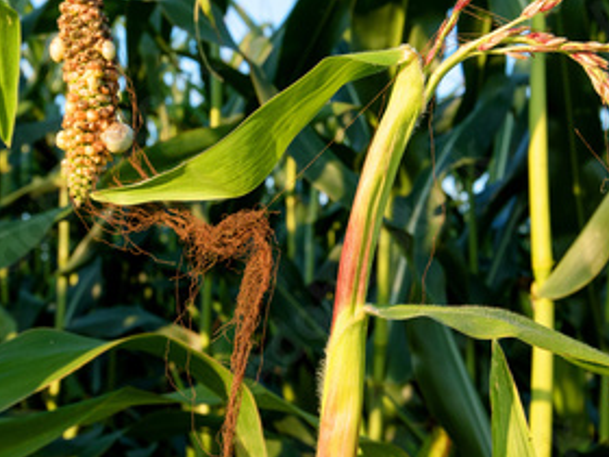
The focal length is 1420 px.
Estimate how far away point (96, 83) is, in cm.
48.4
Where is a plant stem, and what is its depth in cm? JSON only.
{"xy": [355, 323], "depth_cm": 48.5}
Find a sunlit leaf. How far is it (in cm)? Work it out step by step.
Pixel: (255, 138)
Edges: (101, 201), (403, 51)
Size in pixels = sqrt((403 - 101)^2 + (201 - 51)^2) = 337 px
Actual size: about 11.1 cm
Depth = focal length * actual size / size in pixels = 1420 * 11.1 / 337 = 46.8 cm
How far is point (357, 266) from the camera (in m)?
0.486
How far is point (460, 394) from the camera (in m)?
0.867
